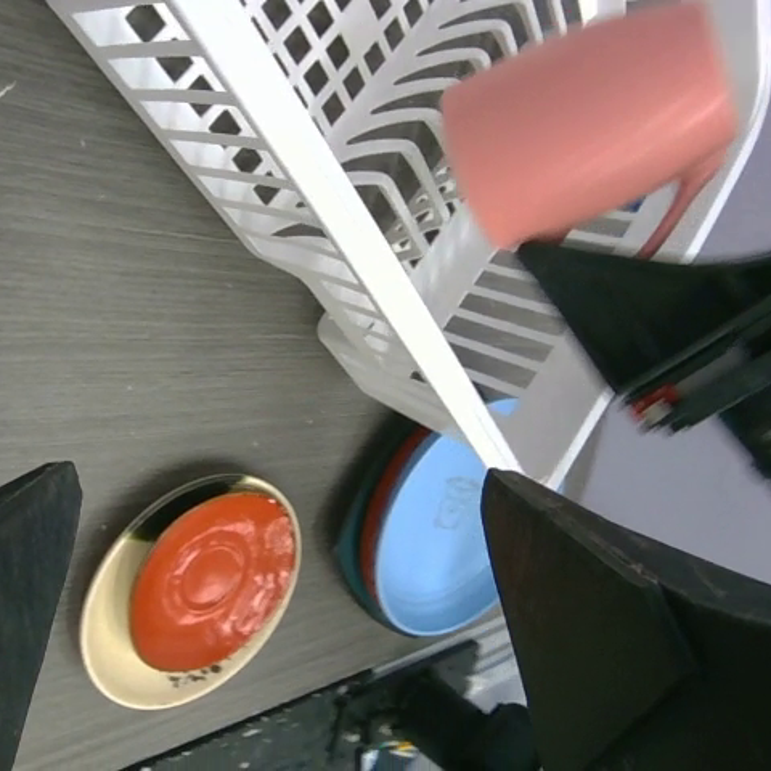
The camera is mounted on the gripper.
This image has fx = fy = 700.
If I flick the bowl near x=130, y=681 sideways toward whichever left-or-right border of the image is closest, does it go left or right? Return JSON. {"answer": "left"}
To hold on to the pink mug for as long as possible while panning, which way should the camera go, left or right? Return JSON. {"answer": "right"}
